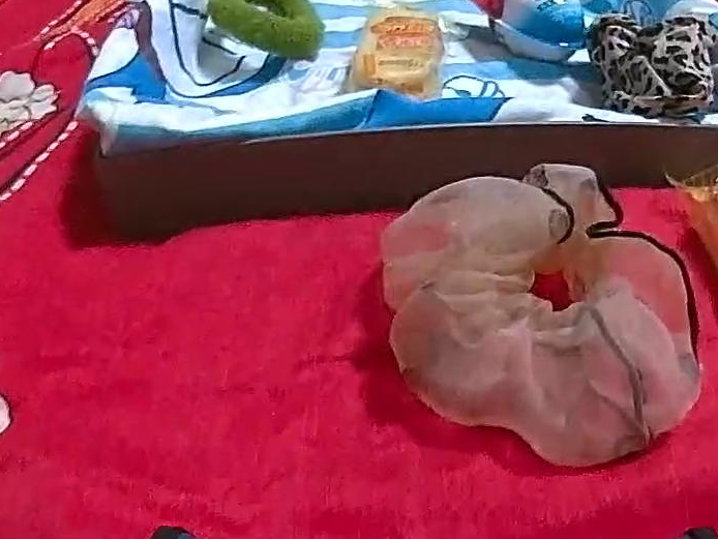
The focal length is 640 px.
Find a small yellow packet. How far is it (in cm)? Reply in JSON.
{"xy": [398, 51], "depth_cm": 26.3}
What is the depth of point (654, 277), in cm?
17.0
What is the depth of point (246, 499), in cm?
14.9
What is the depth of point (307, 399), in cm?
17.4
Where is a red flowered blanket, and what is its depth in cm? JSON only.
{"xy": [298, 477], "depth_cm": 15.5}
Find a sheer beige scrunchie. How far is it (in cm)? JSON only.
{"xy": [536, 331], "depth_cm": 15.9}
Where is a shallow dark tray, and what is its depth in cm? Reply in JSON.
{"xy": [432, 166], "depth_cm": 23.0}
